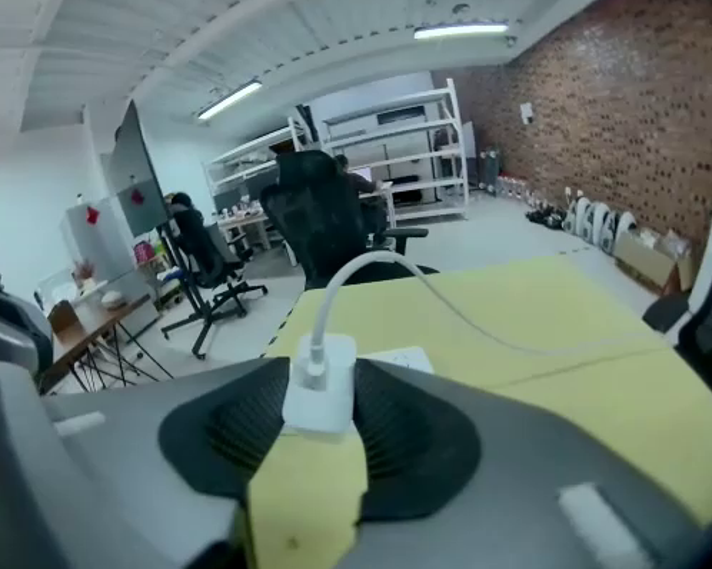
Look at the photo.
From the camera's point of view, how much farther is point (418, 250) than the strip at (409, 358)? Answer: Approximately 210 centimetres.
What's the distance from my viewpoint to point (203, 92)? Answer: Approximately 201 centimetres.
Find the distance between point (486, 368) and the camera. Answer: Approximately 26 centimetres.
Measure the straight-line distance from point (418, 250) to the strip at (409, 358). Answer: Approximately 224 centimetres.
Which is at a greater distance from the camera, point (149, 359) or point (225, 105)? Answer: Point (225, 105).
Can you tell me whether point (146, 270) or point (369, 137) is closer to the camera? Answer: Point (146, 270).
